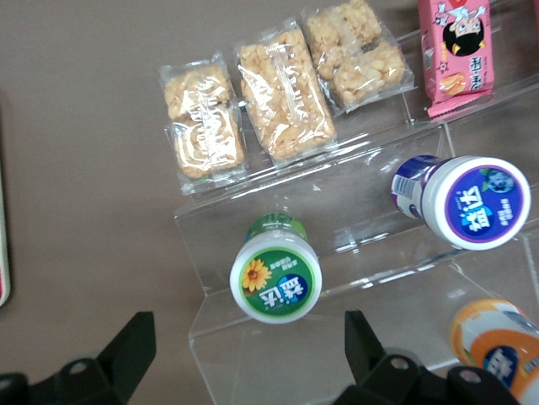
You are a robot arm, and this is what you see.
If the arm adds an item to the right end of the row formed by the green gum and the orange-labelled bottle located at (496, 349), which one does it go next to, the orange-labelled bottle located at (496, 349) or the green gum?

the orange-labelled bottle

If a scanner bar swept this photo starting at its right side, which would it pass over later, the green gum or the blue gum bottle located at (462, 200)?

the green gum

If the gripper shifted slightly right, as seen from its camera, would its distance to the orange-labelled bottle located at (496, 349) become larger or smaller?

smaller

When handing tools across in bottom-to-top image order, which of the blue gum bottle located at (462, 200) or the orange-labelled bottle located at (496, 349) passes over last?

the blue gum bottle

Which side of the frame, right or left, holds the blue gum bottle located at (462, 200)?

right

